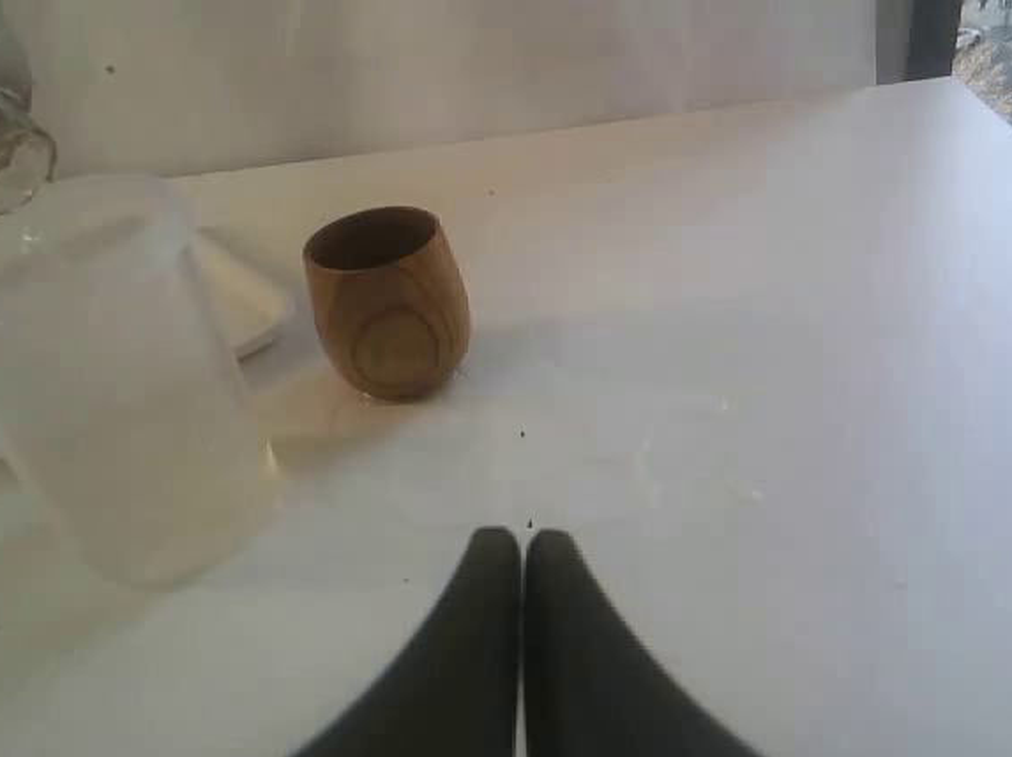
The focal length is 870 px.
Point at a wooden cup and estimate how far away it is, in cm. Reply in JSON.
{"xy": [384, 277], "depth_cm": 41.5}
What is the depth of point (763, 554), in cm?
34.0
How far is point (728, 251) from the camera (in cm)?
54.7
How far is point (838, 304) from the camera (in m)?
0.476
